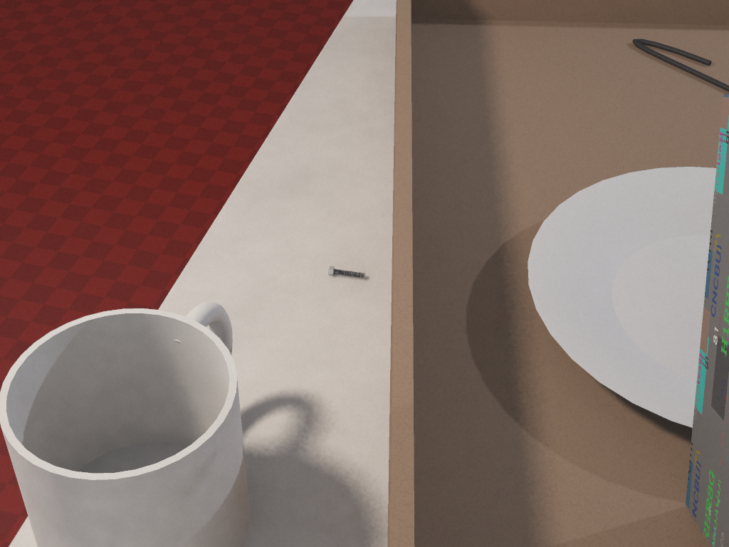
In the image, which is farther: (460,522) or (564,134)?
(564,134)

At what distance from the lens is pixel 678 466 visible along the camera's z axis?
19.92 inches

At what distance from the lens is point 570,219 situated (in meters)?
0.62

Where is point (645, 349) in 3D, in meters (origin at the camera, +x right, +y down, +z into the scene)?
(0.142, 0.038, 0.558)

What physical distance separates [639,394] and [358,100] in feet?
1.05

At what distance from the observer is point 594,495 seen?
49.3 centimetres

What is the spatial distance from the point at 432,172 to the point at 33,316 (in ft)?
3.50

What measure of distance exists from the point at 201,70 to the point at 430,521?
1770 millimetres

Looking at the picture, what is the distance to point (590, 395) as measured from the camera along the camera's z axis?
539 millimetres

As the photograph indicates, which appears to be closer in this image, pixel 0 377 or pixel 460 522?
pixel 460 522

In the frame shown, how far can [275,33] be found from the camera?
2259 millimetres

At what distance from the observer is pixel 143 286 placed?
1.66 m

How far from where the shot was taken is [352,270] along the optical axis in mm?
615

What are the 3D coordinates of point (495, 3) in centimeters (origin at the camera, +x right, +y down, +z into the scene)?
(9.8, -20.2, 82.5)

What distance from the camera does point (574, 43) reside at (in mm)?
808

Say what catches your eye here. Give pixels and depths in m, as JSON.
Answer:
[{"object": "bolt", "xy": [344, 273], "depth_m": 0.608}]

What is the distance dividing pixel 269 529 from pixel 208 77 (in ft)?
5.68

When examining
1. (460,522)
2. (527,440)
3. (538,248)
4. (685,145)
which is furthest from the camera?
(685,145)
